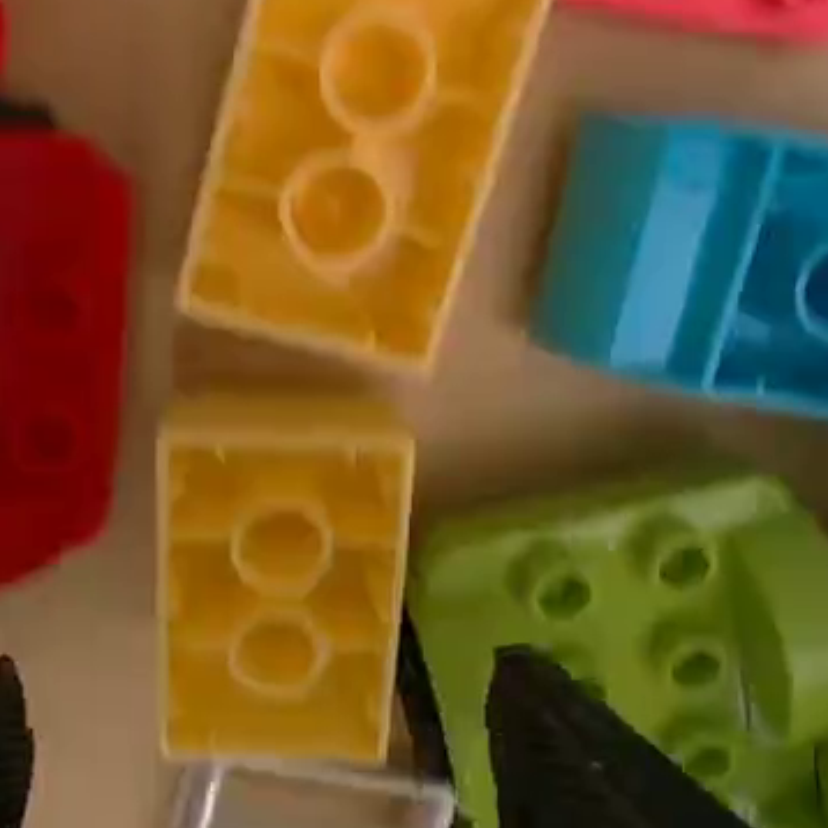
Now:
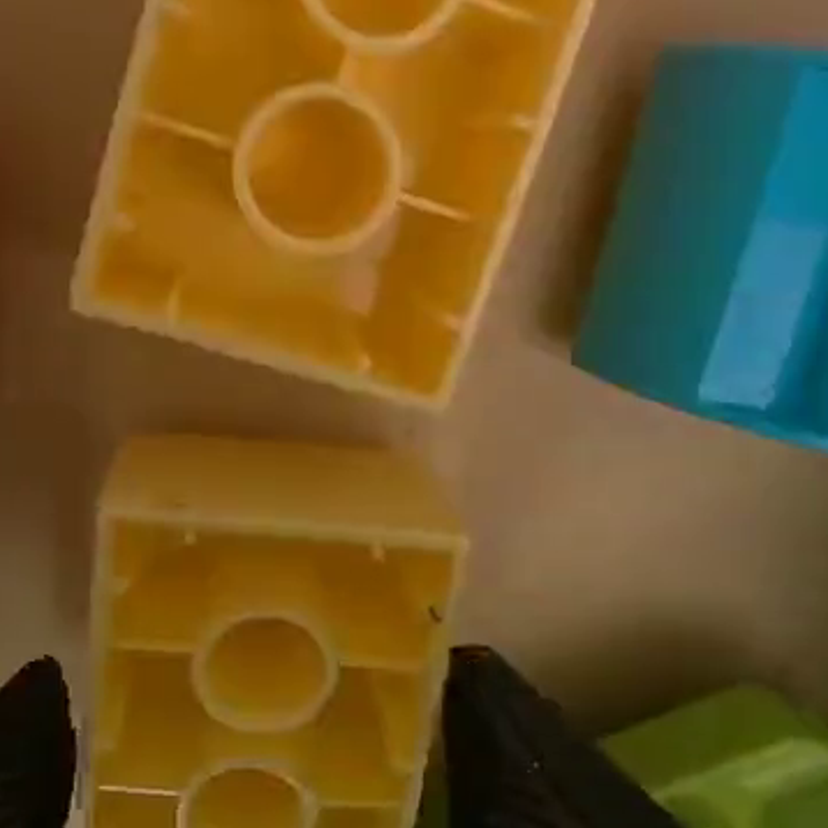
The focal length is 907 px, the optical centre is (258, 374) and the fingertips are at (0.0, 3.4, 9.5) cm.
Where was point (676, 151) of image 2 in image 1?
[593, 187]
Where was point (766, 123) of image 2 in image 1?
[648, 171]
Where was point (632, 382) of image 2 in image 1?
[566, 351]
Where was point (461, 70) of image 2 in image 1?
[431, 143]
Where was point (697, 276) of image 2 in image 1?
[607, 276]
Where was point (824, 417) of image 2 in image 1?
[695, 371]
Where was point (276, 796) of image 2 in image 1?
[296, 644]
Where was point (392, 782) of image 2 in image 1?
[380, 631]
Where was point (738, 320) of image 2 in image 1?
[634, 307]
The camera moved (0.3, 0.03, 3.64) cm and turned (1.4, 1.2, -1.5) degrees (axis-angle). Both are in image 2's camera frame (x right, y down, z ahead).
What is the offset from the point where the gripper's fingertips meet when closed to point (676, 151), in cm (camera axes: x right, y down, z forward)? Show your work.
Match in image 1: (593, 187)
Lens distortion: small
Corrected for the turn = (593, 187) rotated by (-1.4, -1.2, 1.5) degrees = (575, 220)
Disparity in x = 575 - 676 = -101 px
Pixels from centre = 575 - 258 = 317 px
Depth = (focal length · move right - pixels from centre · move ahead) / disparity = (907 · 0.3 - 317 · 3.64) / (-101) = (272.1 - 1153.88) / (-101) = -881.78 / (-101) = 8.7 cm
Right of the camera = (x - centre x) · depth / focal length = (676 - 258) · 8.7 / 907 = 4.0 cm
Down from the camera = (y - centre y) · depth / focal length = (151 - 374) · 8.7 / 907 = -2.1 cm
Offset = (right, down, depth) - fingertips = (4.0, -2.1, 8.7) - (0.0, 3.4, 9.5) = (4.0, -5.5, -0.8) cm
Between the fingers? no
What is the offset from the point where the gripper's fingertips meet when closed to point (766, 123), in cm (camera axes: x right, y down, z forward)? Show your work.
Match in image 1: (648, 171)
Lens distortion: small
Corrected for the turn = (648, 171) rotated by (-1.4, -1.2, 1.5) degrees = (629, 206)
Disparity in x = 629 - 766 = -137 px
Pixels from centre = 629 - 258 = 371 px
Depth = (focal length · move right - pixels from centre · move ahead) / disparity = (907 · 0.3 - 371 · 3.64) / (-137) = (272.1 - 1350.44) / (-137) = -1078.34 / (-137) = 7.9 cm
Right of the camera = (x - centre x) · depth / focal length = (766 - 258) · 7.9 / 907 = 4.4 cm
Down from the camera = (y - centre y) · depth / focal length = (123 - 374) · 7.9 / 907 = -2.2 cm
Offset = (right, down, depth) - fingertips = (4.4, -2.2, 7.9) - (0.0, 3.4, 9.5) = (4.4, -5.6, -1.6) cm
Between the fingers? no
